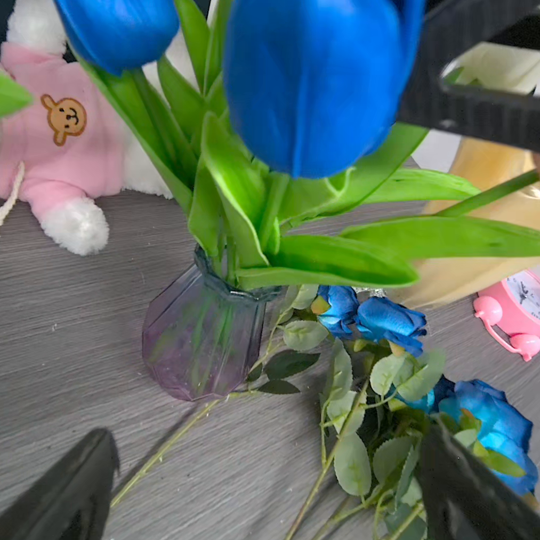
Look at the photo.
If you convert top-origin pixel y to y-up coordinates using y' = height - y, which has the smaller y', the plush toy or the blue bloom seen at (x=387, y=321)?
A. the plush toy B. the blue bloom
B.
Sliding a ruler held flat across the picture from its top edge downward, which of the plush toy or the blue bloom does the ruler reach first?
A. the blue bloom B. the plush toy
B.
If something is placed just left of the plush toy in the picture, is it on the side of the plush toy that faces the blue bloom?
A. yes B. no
B.
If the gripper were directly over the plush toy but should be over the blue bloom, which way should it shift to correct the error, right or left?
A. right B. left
A.
